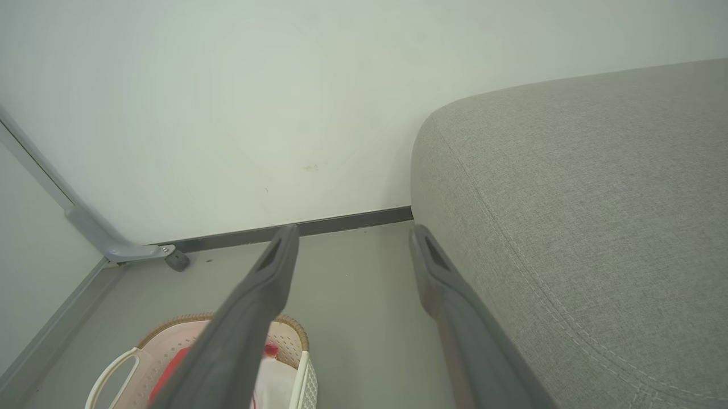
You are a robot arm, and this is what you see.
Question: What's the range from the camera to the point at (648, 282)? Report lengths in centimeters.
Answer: 16.9 cm

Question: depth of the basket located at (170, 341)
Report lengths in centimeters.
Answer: 44.3 cm

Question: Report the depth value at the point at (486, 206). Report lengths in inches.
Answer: 10.8 in

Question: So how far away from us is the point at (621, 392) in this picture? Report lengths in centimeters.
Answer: 15.0 cm

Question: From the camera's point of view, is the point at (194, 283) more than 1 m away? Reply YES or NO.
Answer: NO

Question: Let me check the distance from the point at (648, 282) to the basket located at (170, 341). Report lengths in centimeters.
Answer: 59.3 cm

